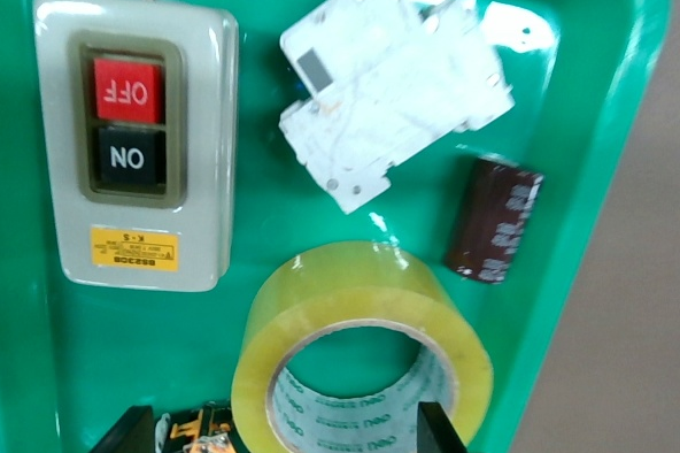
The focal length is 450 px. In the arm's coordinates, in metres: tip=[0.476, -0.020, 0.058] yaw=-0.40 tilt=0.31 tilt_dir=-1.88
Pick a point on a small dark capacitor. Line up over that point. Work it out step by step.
Small dark capacitor: pixel (495, 220)
Going straight down, the gripper lands at: (289, 378)
Error right in the image: about 0.087 m
Error up in the image: about 0.057 m
Image right, in the arm's axes = (cos(yaw), sin(yaw)) = (cos(-0.40), sin(-0.40)) = (0.921, -0.389)
Image up, in the arm's axes = (-sin(yaw), cos(yaw)) = (0.389, 0.921)
Move = error right * image right + error up * image up = 0.087 * (0.921, -0.389) + 0.057 * (0.389, 0.921) = (0.102, 0.019) m
Goal = tip + move = (0.476, -0.020) + (0.102, 0.019) = (0.578, -0.001) m
Distance to move = sqrt(0.102^2 + 0.019^2) = 0.104 m
Lined up already (within 0.02 m)? 0.104 >= 0.02, so no
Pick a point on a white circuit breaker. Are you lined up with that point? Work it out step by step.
White circuit breaker: pixel (392, 99)
Going straight down, the gripper lands at: (289, 378)
Error right in the image: about 0.041 m
Error up in the image: about 0.106 m
Image right, in the arm's axes = (cos(yaw), sin(yaw)) = (cos(-0.40), sin(-0.40)) = (0.921, -0.389)
Image up, in the arm's axes = (-sin(yaw), cos(yaw)) = (0.389, 0.921)
Move = error right * image right + error up * image up = 0.041 * (0.921, -0.389) + 0.106 * (0.389, 0.921) = (0.079, 0.082) m
Goal = tip + move = (0.476, -0.020) + (0.079, 0.082) = (0.555, 0.062) m
Distance to move = sqrt(0.079^2 + 0.082^2) = 0.114 m
Lined up (within 0.02 m)? 0.114 >= 0.02, so no
